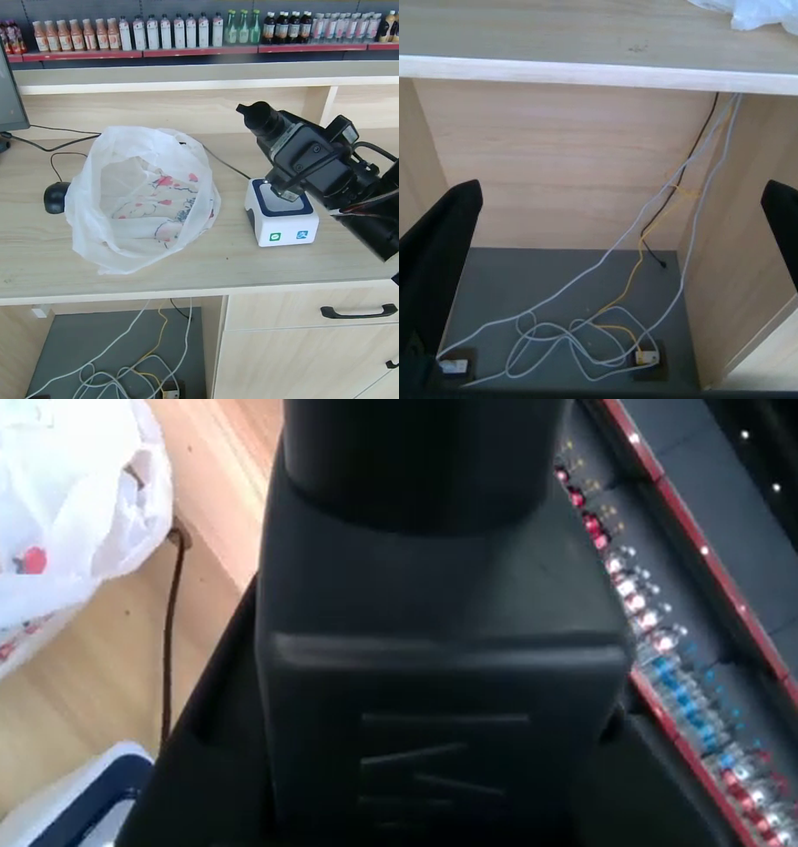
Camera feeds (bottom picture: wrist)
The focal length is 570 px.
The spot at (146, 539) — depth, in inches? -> 12.6 in
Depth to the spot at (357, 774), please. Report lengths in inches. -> 2.6 in
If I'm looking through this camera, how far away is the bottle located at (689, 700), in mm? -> 2643 mm
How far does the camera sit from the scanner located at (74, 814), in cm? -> 17.8 cm
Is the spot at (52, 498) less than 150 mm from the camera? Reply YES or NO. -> NO
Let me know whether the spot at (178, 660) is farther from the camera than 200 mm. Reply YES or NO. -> YES
